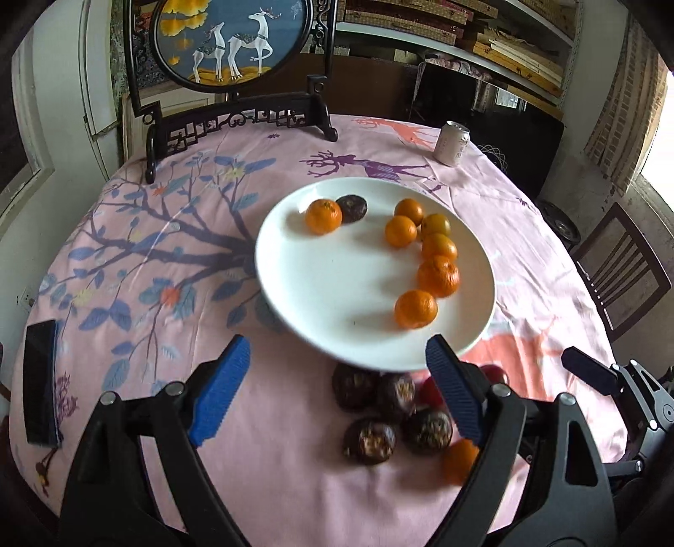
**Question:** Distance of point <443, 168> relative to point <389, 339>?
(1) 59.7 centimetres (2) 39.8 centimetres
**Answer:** 2

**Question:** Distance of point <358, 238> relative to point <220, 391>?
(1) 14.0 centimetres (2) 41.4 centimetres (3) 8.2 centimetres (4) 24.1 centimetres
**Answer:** 4

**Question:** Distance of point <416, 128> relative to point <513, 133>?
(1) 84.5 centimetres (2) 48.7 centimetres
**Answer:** 1

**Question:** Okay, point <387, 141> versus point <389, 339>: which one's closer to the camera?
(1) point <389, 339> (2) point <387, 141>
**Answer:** 1

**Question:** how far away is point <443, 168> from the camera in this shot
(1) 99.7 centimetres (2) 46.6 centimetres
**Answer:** 2

